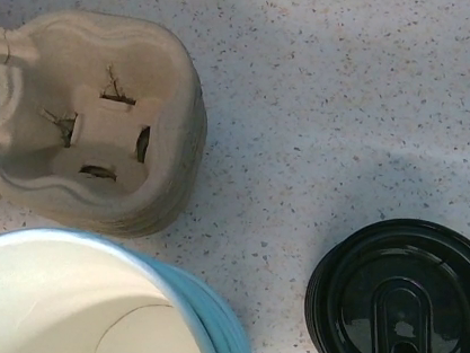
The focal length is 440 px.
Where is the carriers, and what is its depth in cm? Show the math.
Pixel: (18, 128)
Endpoints: (4, 195), (34, 20)
Size in the image = sqrt((34 - 4)^2 + (195 - 20)^2) = 178 px
Real size ≈ 9.3 cm
Depth = focal length * real size / size in the image = 440 * 9.3 / 178 = 23.0 cm
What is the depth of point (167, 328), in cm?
18.4
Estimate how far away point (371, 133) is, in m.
0.30
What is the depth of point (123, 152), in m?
0.25
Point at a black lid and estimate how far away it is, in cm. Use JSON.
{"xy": [410, 331], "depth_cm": 22.3}
